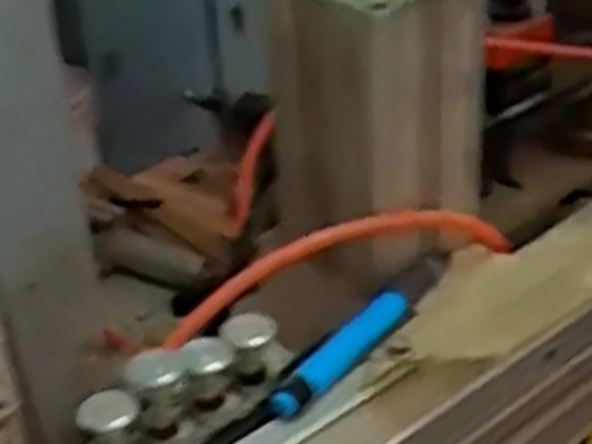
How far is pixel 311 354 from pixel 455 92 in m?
0.121

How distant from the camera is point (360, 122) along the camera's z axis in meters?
0.428

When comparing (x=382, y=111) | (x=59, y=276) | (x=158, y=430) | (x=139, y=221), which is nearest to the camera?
(x=158, y=430)

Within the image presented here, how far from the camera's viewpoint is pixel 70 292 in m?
1.034

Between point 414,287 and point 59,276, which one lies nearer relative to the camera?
point 414,287

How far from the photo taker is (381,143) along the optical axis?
432mm

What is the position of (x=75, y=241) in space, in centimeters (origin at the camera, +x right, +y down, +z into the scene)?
(-20.1, 1.8, 101.9)

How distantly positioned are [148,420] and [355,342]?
8.4cm

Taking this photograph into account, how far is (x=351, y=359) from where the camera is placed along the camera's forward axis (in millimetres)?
411

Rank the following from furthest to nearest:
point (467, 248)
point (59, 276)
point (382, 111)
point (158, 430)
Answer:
point (59, 276)
point (467, 248)
point (382, 111)
point (158, 430)

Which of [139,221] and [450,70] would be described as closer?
[450,70]

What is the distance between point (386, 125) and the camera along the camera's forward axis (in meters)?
0.429

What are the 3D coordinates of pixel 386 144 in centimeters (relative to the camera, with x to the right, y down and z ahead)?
(3.4, -2.9, 43.4)

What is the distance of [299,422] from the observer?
390mm

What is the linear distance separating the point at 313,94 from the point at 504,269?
112mm

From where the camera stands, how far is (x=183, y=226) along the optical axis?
1.145 meters

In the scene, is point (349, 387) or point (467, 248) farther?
point (467, 248)

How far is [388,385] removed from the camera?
0.410 meters

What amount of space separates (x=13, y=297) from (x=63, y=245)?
0.230ft

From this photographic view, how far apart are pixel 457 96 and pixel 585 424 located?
0.541 ft

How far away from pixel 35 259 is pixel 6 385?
420 mm

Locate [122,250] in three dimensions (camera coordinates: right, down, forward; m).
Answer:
(-0.170, 0.028, 1.094)

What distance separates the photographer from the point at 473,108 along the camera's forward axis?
458 millimetres
